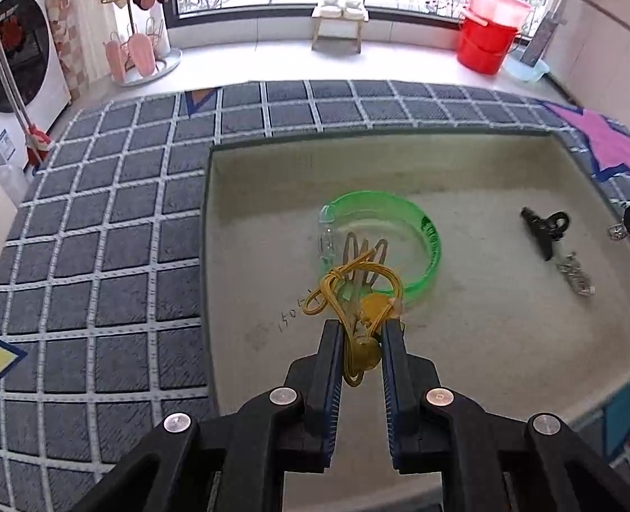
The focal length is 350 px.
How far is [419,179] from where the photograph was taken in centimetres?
23.8

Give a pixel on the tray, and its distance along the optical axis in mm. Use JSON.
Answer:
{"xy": [472, 335], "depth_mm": 176}

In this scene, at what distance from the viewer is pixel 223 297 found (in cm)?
18.3

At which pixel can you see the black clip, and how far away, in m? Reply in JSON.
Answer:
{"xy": [545, 226], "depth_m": 0.204}

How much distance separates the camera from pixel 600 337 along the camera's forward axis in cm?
17.0

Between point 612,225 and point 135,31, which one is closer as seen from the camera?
point 612,225

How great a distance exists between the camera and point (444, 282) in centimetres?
19.4

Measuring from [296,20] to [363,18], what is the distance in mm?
373

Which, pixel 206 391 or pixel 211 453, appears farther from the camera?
pixel 206 391

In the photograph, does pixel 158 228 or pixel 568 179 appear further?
pixel 568 179

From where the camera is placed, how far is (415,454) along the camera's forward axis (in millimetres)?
64

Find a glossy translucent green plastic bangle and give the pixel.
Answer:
[430,245]

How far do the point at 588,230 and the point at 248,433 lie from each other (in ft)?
0.965

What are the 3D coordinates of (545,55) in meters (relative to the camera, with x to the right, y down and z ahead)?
(1.367, -1.234, 1.493)

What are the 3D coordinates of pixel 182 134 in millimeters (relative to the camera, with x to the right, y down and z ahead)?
(-118, -103, 271)

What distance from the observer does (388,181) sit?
235 mm

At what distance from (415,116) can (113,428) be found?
1.093 feet

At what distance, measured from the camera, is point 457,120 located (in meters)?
0.295

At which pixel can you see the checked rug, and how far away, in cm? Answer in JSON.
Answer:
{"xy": [97, 262], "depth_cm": 20.0}

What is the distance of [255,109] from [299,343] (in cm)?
21.5

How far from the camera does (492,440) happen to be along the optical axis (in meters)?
0.058
